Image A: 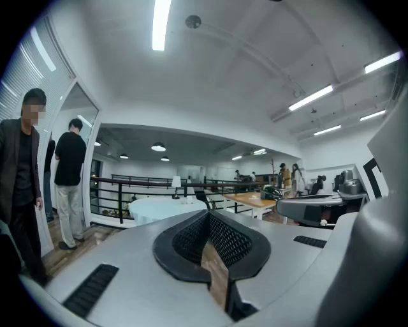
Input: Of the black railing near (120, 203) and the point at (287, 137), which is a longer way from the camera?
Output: It would be the point at (287, 137).
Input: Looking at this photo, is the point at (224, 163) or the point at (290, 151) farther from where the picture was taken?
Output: The point at (224, 163) is further.
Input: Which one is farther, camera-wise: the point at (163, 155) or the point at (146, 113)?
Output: The point at (163, 155), it's more distant.
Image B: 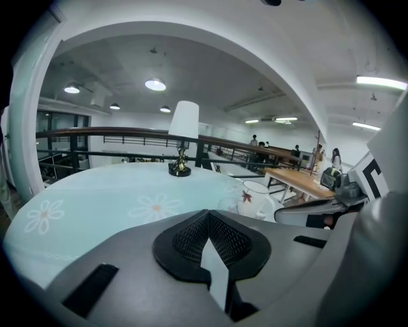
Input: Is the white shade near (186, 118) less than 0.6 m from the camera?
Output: yes
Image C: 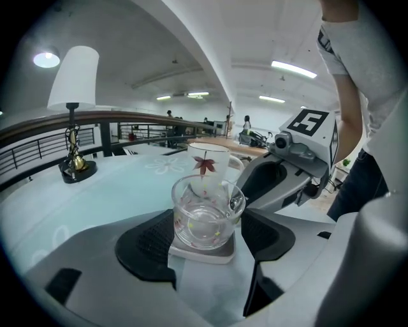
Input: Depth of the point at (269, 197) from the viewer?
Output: I'd estimate 0.10 m.
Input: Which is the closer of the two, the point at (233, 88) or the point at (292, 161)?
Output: Going with the point at (292, 161).
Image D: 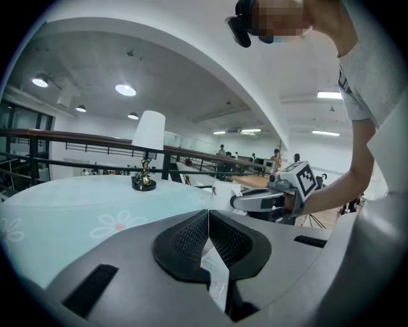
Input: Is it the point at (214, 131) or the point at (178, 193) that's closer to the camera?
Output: The closer one is the point at (178, 193).
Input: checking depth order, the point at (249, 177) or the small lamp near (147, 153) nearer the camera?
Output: The small lamp near (147, 153) is nearer the lens.
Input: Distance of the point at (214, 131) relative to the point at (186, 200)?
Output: Somewhere around 5.93 m.
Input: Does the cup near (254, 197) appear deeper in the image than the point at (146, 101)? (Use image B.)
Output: no
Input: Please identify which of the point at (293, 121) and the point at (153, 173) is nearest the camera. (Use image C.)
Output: The point at (293, 121) is the nearer one.
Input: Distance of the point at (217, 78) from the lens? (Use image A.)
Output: 2.19 m from the camera.
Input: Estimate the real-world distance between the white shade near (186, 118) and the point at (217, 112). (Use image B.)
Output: About 5.86 m.
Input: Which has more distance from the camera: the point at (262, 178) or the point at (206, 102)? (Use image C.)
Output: That's the point at (206, 102).
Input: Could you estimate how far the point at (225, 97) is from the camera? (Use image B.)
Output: Close to 4.07 m.
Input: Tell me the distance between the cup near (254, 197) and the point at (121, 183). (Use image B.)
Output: Around 0.46 m, point to point.
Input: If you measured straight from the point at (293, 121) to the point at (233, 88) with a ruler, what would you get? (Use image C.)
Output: That's roughly 4.80 m.
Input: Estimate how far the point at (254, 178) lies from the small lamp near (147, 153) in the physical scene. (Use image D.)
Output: Close to 1.40 m.
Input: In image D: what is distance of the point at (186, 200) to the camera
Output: The point at (186, 200) sits about 0.42 m away.
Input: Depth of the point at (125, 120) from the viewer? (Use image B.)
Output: 3.93 m or so.
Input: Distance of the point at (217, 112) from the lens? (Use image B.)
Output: Somewhere near 5.48 m.
